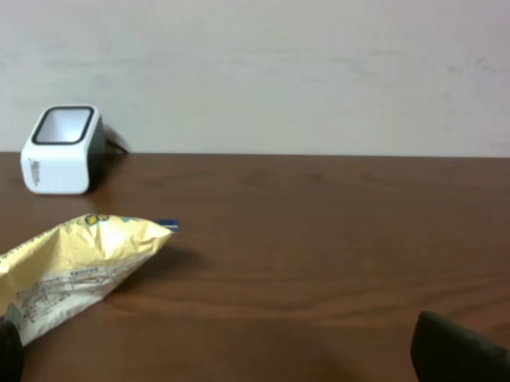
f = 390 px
To grab the snack packet located at (34, 286), do I steer left or right? Format: JSON
Answer:
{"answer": "left"}
Report the distance the snack packet located at (34, 286) lies ahead of the fingertips along the gripper's heading. [centimetres] Format: JSON
Answer:
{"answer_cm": 15.9}
